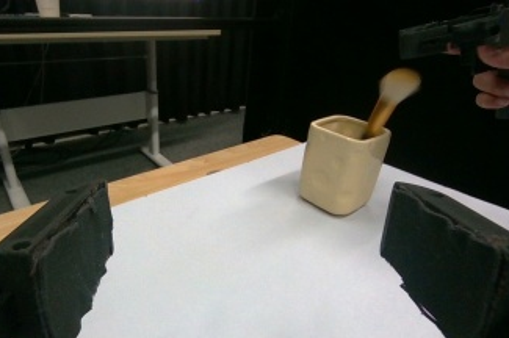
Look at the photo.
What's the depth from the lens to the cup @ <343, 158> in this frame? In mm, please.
Roughly 414 millimeters.

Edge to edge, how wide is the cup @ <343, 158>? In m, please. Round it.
Roughly 0.10 meters.

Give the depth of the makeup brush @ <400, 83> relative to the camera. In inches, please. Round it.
Roughly 15 inches.

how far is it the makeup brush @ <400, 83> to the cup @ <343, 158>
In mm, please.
Roughly 103 millimeters.

